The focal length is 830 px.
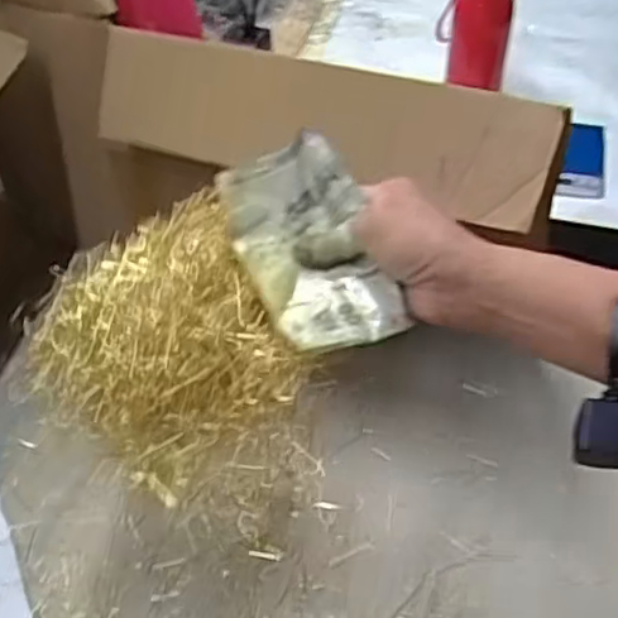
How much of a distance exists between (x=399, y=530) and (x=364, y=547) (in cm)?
3.2

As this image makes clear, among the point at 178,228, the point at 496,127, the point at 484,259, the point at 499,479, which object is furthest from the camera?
the point at 499,479

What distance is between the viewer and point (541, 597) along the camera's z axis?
592mm

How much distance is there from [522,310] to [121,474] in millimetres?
246

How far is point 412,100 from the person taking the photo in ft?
2.089

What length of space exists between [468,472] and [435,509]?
0.047m

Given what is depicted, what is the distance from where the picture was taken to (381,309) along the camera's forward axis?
1.624 feet

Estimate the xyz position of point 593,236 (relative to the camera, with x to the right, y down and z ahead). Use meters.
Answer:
(0.300, -0.076, 0.881)

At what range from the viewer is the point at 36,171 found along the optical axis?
851mm

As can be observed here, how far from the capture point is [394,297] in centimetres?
50.0

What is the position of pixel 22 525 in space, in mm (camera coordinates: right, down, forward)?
(-232, 175, 657)

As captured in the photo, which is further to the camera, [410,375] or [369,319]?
[410,375]

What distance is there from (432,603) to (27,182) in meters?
0.582

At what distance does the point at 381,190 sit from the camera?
513 mm

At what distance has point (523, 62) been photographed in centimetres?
121.2

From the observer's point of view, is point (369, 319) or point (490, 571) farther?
point (490, 571)

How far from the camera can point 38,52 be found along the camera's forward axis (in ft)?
2.422

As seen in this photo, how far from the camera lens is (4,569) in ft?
2.053

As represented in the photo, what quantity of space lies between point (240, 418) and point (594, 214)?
563mm

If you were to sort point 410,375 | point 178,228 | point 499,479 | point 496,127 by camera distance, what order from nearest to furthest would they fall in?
point 178,228
point 496,127
point 499,479
point 410,375

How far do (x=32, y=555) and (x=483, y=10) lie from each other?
812mm

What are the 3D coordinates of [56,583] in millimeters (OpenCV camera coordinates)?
(-194, 210, 621)

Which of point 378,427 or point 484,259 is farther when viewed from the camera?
point 378,427
